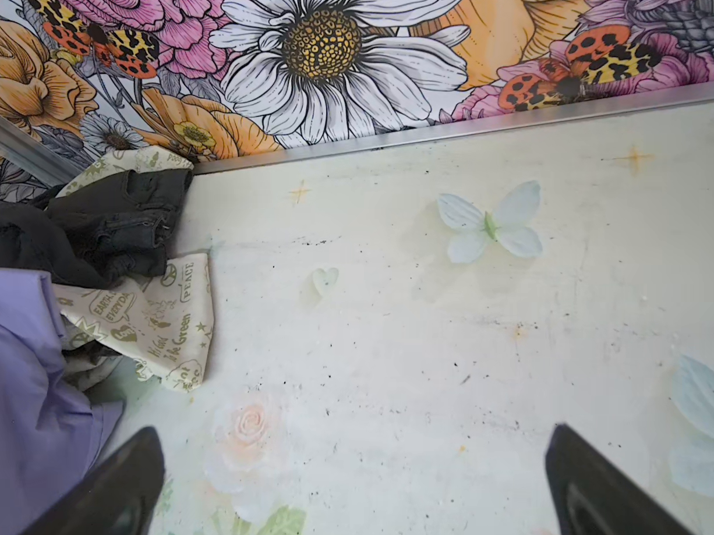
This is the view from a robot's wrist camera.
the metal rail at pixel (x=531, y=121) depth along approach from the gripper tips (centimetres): 38.0
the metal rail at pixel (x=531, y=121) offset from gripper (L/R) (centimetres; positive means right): +20.7
